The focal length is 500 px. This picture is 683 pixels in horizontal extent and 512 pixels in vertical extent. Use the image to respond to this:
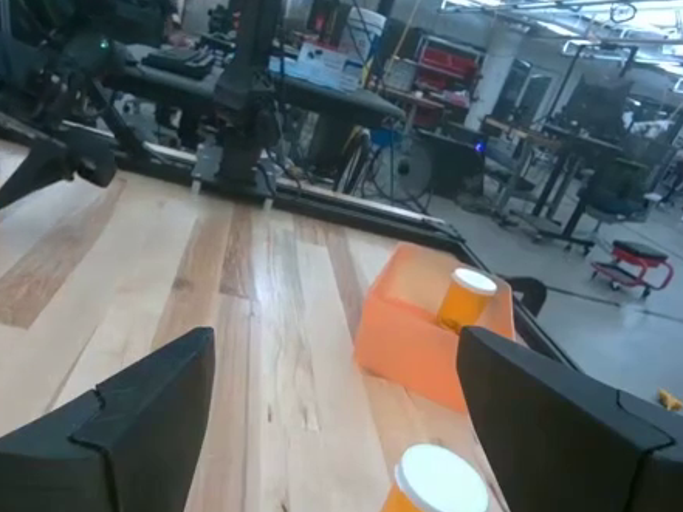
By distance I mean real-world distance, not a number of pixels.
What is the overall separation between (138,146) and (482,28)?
4.23m

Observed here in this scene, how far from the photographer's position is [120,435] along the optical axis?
0.194 ft

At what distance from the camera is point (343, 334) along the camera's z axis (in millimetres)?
488

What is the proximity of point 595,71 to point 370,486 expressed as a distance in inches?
194.92

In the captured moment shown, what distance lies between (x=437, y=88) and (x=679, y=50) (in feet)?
6.91

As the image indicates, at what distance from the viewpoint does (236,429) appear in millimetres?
329

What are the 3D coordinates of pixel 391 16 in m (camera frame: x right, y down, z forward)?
(0.151, -0.759, 1.612)

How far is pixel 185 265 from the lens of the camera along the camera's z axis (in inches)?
19.99

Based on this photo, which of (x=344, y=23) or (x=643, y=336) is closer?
(x=344, y=23)

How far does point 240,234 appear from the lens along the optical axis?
2.053ft

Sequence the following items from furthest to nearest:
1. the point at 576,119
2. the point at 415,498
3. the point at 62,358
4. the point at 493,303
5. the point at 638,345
1. the point at 576,119
2. the point at 638,345
3. the point at 493,303
4. the point at 62,358
5. the point at 415,498

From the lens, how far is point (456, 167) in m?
4.19

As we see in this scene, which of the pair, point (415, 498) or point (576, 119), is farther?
point (576, 119)

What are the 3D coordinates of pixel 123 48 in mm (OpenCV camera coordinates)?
(-229, -218, 503)

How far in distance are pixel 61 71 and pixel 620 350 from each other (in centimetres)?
399.3

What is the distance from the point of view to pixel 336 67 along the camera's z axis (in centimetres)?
146.5

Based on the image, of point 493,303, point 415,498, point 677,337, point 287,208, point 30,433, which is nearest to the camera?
point 30,433

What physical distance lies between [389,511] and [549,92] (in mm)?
4785

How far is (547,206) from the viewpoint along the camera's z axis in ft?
15.54

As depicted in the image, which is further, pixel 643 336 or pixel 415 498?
pixel 643 336

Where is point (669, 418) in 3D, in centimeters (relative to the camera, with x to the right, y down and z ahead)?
(4.3, 2.1, 7.0)

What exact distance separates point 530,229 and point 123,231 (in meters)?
4.74

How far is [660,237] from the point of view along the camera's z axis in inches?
196.06
